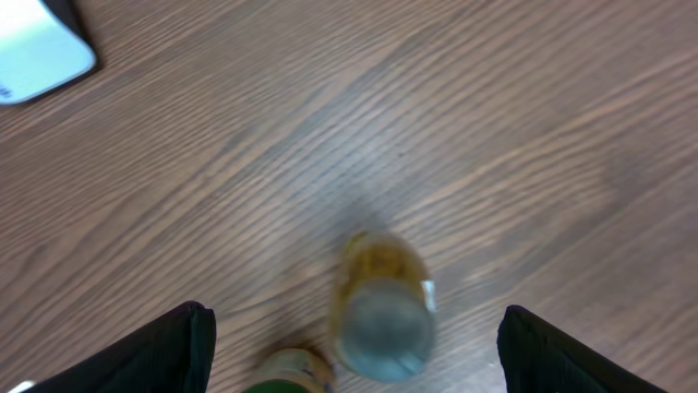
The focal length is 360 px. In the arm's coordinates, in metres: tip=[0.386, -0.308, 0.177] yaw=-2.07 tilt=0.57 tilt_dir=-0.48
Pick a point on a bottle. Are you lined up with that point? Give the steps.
Bottle: at (382, 318)
Going straight down, the gripper lands at: (347, 311)
Error right in the picture ≈ 0.010 m
Error up in the picture ≈ -0.002 m
Picture right, in the arm's axes = (cos(yaw), sin(yaw)) = (cos(-2.07), sin(-2.07)) = (-0.479, -0.878)
Picture up, in the arm's axes = (-sin(yaw), cos(yaw)) = (0.878, -0.479)
Move = error right · picture right + error up · picture up = 0.010 · (-0.479, -0.878) + (-0.002) · (0.878, -0.479) = (-0.007, -0.008) m
Goal = tip + move = (0.386, -0.308) + (-0.007, -0.008) = (0.379, -0.316) m
Distance to move = √((-0.007)² + (-0.008)²) = 0.011 m
Lined up (within 0.02 m)? 0.011 < 0.02, so yes
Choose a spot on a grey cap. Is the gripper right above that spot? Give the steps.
Grey cap: at (386, 338)
Going straight down, the gripper lands at: (347, 311)
Error right in the picture ≈ 0.011 m
Error up in the picture ≈ -0.009 m
Picture right, in the arm's axes = (cos(yaw), sin(yaw)) = (cos(-2.07), sin(-2.07)) = (-0.479, -0.878)
Picture up, in the arm's axes = (-sin(yaw), cos(yaw)) = (0.878, -0.479)
Move = error right · picture right + error up · picture up = 0.011 · (-0.479, -0.878) + (-0.009) · (0.878, -0.479) = (-0.013, -0.005) m
Goal = tip + move = (0.386, -0.308) + (-0.013, -0.005) = (0.373, -0.313) m
Distance to move = √((-0.013)² + (-0.005)²) = 0.014 m
Lined up (within 0.02 m)? 0.014 < 0.02, so yes
